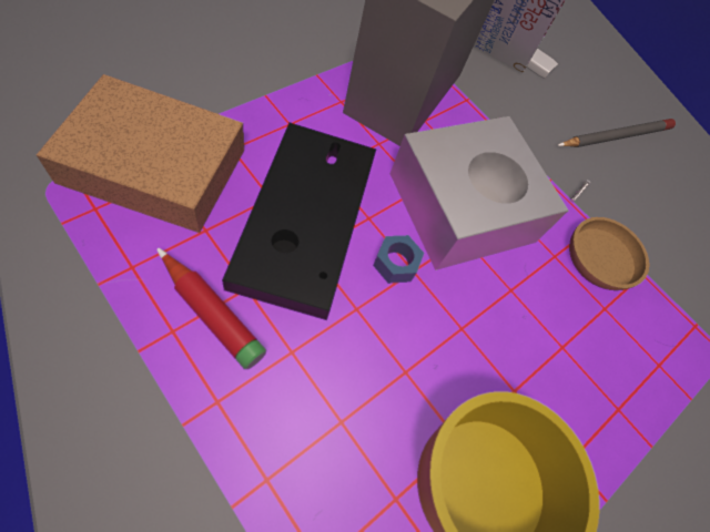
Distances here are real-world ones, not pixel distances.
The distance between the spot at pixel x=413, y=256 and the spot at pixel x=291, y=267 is 74 millimeters.
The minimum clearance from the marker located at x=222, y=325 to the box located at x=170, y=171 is 20 millimeters.
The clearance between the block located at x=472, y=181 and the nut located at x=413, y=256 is 9 millimeters.
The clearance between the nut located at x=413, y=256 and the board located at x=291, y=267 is 18 millimeters.
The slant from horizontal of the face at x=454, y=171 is 0 deg.
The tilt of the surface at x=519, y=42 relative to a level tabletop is 68 deg.
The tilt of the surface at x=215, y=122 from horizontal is 0 deg.
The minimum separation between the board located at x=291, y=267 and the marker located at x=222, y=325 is 6 millimeters.
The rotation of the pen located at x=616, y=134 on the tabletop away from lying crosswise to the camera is 20 deg.
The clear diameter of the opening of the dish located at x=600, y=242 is 49 millimeters.
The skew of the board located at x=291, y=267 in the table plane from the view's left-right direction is 76 deg.
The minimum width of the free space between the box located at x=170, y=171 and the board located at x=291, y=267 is 23 millimeters.
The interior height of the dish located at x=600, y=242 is 9 millimeters.
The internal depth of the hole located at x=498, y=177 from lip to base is 32 millimeters.
